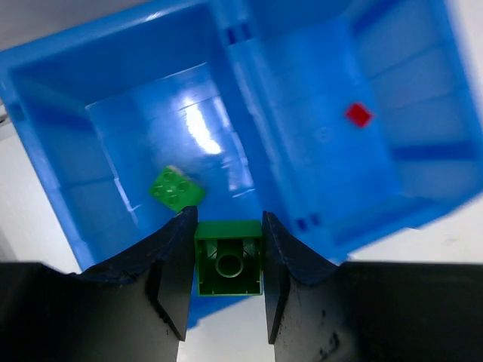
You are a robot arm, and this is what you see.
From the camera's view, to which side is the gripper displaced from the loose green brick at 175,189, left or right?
right
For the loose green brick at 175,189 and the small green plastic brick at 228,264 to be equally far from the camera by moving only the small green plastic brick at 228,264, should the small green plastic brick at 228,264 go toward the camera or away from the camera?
away from the camera
